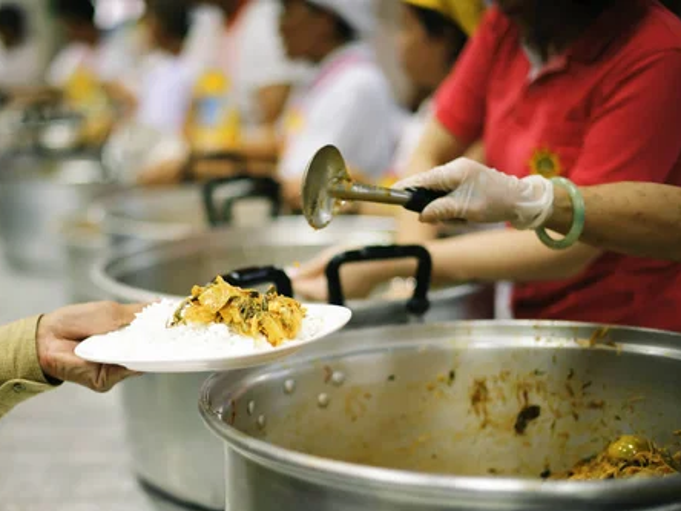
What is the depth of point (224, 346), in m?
0.941
